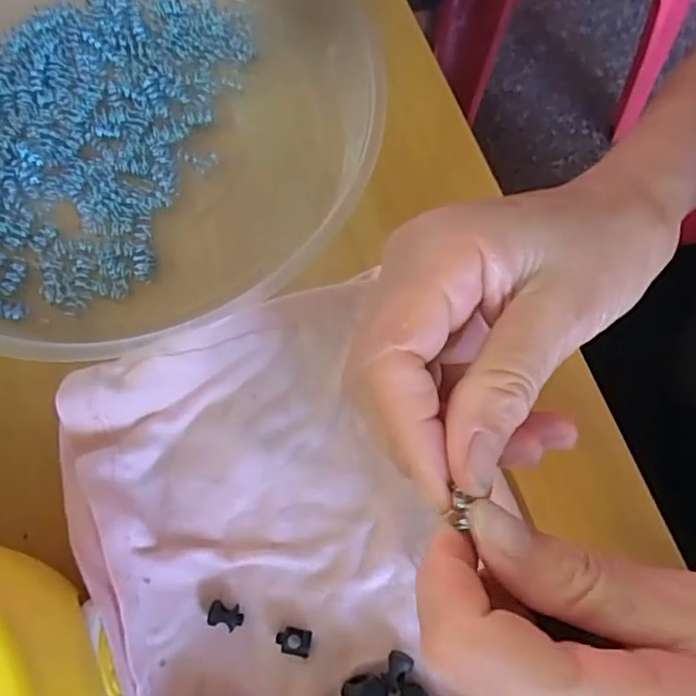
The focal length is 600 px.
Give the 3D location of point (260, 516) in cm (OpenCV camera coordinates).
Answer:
(-3.4, 6.4, 22.8)

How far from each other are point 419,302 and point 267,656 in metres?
0.139

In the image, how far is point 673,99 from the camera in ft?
0.824

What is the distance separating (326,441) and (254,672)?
3.38 inches

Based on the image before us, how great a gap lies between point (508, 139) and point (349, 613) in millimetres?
817

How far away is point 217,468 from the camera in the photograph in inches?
9.01

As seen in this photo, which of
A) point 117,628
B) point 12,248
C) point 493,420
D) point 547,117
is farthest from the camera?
point 547,117

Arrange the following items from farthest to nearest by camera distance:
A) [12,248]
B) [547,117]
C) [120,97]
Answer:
[547,117] > [120,97] > [12,248]

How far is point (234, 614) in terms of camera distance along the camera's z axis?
21.5 cm

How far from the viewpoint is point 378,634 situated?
21.8cm

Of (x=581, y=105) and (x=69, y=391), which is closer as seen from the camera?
(x=69, y=391)

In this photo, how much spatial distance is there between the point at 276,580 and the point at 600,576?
0.115m

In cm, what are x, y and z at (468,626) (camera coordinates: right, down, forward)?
(2.6, 6.2, 13.6)

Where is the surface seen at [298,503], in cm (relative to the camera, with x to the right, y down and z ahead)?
(-1.9, 6.0, 23.1)

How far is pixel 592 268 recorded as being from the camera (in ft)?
0.593

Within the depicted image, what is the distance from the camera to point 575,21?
99.8 cm

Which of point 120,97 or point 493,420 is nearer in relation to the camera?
point 493,420

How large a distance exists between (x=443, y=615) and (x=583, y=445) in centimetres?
12.9

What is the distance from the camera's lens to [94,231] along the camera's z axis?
0.265 metres

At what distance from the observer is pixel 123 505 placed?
213mm

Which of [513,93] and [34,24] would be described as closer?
[34,24]

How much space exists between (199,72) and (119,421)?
7.03 inches

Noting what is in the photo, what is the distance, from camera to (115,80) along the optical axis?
0.957 ft
